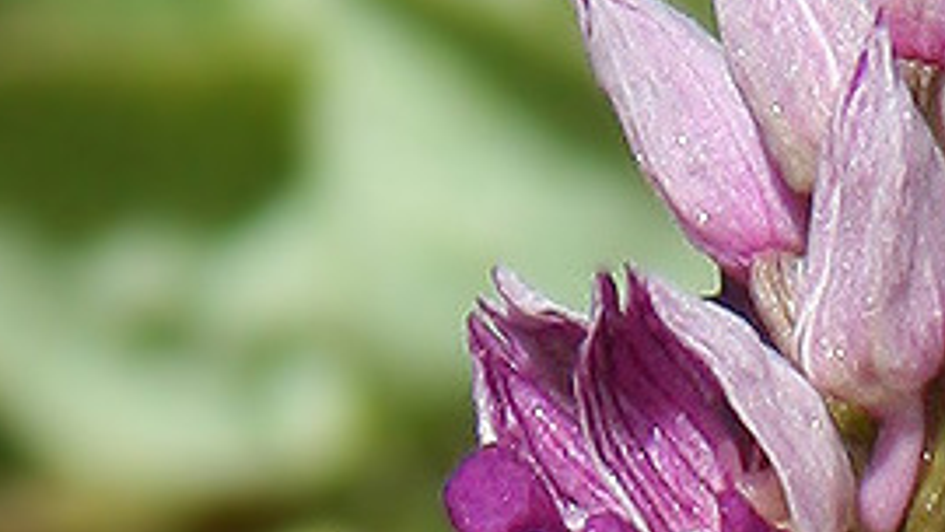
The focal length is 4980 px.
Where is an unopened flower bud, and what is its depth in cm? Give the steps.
Pixel: (883, 246)
Edge pixels: (876, 411), (890, 40)
Apparent size = sqrt((890 - 876)^2 + (411 - 40)^2) = 371 px
Actual size: about 1.1 cm
Depth = focal length * actual size / apparent size = 4980 * 1.1 / 371 = 14.8 cm
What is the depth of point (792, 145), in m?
0.159
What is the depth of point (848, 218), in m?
0.153
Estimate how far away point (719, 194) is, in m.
0.159
